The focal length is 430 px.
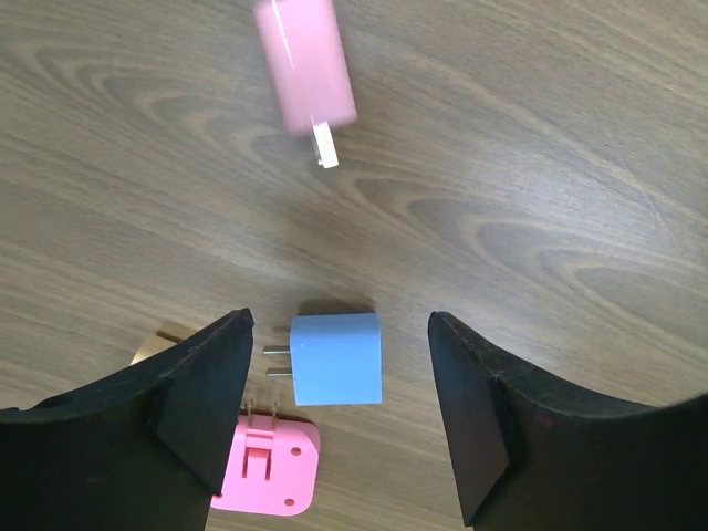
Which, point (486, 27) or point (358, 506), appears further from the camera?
point (358, 506)

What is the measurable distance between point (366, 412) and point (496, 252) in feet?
0.366

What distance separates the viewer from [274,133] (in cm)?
19.3

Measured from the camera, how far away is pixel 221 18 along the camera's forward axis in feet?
0.583

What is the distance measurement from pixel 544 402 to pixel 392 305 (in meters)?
0.150

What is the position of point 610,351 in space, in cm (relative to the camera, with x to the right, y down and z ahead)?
(13.7, 4.3, 23.2)

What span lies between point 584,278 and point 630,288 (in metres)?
0.025

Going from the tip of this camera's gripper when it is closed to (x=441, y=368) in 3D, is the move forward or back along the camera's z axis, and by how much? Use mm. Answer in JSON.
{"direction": "back", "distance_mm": 19}

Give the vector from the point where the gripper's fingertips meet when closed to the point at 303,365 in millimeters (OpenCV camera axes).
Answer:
(-19, 27, 50)

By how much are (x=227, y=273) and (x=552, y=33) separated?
182 millimetres

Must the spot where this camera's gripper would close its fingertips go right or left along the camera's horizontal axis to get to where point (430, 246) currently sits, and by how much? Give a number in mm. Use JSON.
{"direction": "right", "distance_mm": 42}

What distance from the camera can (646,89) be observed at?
7.47 inches

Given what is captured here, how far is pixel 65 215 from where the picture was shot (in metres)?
0.202

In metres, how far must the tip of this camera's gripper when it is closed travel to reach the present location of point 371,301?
0.071

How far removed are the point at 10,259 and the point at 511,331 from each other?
0.254 meters

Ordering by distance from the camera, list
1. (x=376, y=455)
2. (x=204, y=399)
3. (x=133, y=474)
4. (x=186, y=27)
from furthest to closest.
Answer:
(x=376, y=455)
(x=186, y=27)
(x=204, y=399)
(x=133, y=474)

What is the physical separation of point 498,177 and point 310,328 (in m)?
0.112

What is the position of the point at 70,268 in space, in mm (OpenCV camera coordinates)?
(-141, -2, 211)

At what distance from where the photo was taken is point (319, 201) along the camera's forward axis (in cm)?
20.3

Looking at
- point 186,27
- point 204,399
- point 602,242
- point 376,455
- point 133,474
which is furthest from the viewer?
point 376,455

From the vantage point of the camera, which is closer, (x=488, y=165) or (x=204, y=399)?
(x=204, y=399)

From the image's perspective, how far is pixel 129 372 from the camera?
93mm

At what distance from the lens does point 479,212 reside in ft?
0.676

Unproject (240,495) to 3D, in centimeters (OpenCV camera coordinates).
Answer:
(-6.4, 12.4, 23.8)

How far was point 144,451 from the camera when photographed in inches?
3.00

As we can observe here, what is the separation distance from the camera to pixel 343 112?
16.4 cm
